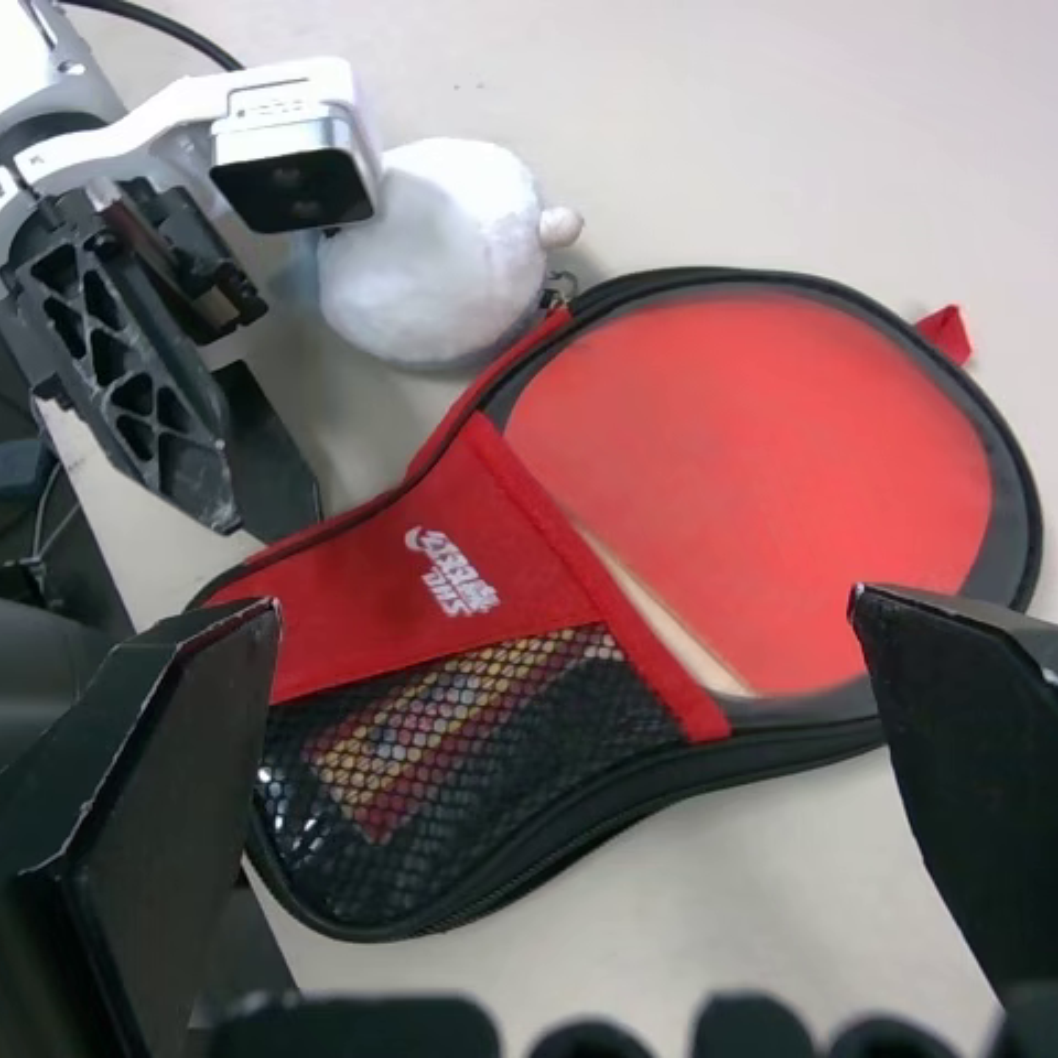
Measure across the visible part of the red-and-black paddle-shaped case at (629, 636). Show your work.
Physical span ~ 15.0 cm
Opposite edges: (507, 353), (696, 792)
Span in pixels = sqrt((696 - 507)**2 + (792 - 353)**2) = 478 px
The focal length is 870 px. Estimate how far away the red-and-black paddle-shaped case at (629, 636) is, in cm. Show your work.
Distance from the camera = focal length * physical span / span in pixels = 870 * 15.0 / 478 = 27.3 cm
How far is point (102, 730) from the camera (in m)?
0.07
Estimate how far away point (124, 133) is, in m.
0.22
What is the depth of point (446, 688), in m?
0.24
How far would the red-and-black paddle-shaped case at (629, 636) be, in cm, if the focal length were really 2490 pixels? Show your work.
Distance from the camera = focal length * physical span / span in pixels = 2490 * 15.0 / 478 = 78.1 cm
